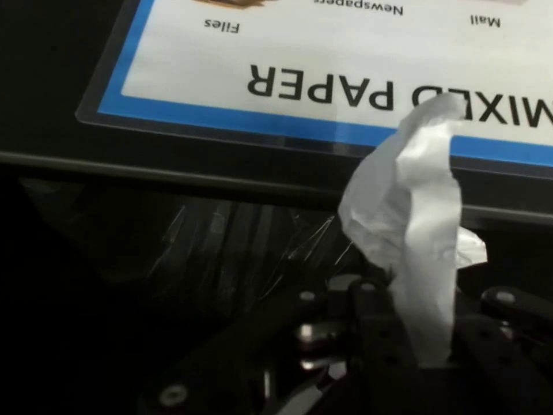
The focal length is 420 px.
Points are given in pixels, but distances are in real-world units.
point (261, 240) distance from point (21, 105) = 393 millimeters
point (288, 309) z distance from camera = 113 millimeters
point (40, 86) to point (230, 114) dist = 83 millimeters
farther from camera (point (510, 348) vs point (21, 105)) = point (21, 105)
